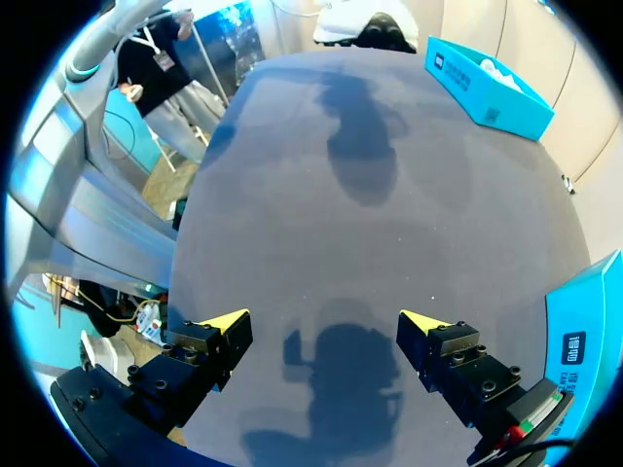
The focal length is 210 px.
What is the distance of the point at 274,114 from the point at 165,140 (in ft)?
3.068

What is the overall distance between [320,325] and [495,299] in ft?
0.818

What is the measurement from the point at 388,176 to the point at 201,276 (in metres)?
0.328

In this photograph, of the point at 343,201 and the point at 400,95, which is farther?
the point at 400,95

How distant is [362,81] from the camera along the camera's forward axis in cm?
42.7

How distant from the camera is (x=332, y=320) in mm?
230

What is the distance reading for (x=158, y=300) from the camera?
703 mm

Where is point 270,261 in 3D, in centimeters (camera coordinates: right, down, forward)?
(-7.3, 2.9, 26.6)

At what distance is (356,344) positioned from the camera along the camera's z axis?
21.5 cm

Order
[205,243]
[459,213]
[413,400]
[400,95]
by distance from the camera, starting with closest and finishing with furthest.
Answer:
1. [413,400]
2. [459,213]
3. [205,243]
4. [400,95]

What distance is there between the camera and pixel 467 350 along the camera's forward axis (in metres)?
0.061

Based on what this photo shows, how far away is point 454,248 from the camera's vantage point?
24.3cm

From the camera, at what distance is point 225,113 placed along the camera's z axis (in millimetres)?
441

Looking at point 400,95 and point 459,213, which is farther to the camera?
point 400,95

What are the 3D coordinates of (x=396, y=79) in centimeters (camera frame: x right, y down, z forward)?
(20.5, -45.9, 42.7)

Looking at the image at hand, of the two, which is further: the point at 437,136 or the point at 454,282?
the point at 437,136

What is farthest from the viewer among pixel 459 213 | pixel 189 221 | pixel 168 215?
pixel 168 215

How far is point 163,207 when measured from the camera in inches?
53.84

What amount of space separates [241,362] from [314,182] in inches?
11.02

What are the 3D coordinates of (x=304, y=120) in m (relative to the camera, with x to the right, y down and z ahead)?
(-0.043, -0.248, 0.373)

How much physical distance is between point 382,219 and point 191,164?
75.83 inches

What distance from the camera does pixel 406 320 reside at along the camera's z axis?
9.9 cm

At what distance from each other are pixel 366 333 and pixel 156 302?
0.996m
